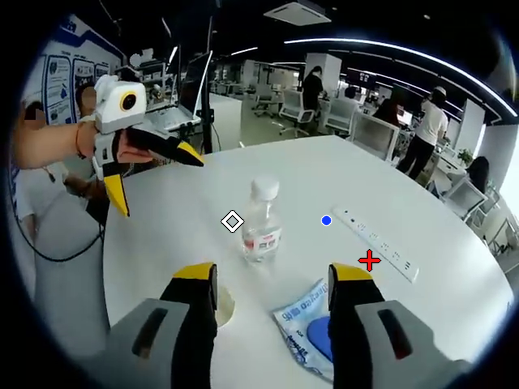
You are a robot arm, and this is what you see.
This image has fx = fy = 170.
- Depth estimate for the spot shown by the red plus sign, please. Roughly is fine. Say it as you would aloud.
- Thirty centimetres
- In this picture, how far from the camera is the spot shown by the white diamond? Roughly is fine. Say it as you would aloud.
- Thirty-seven centimetres
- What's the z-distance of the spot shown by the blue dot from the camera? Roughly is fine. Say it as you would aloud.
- Forty centimetres
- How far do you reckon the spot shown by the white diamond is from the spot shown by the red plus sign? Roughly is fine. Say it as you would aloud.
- Thirty-two centimetres
